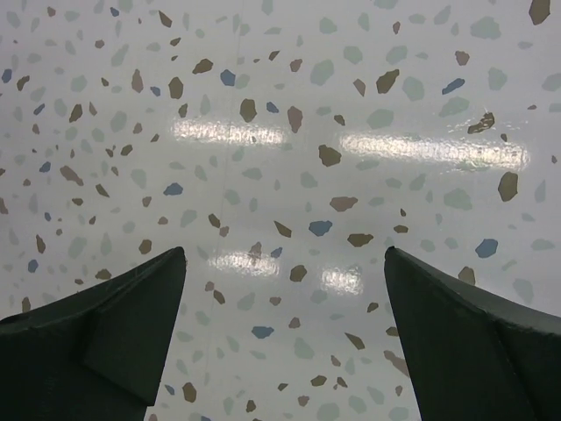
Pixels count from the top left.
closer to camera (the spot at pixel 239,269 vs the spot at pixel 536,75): the spot at pixel 536,75
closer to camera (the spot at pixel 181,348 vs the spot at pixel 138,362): the spot at pixel 138,362
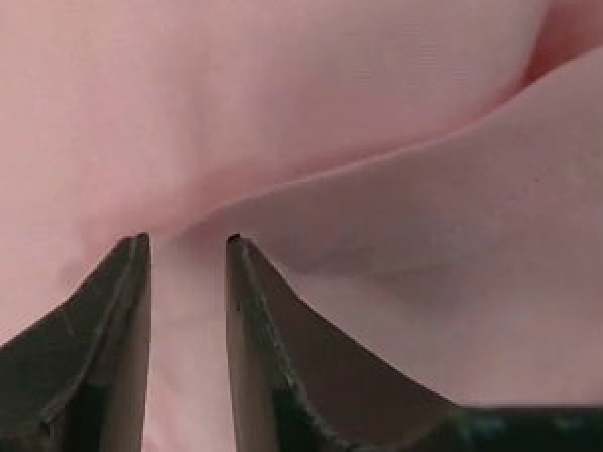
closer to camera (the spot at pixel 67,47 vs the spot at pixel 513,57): the spot at pixel 513,57
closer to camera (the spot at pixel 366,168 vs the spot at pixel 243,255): the spot at pixel 243,255
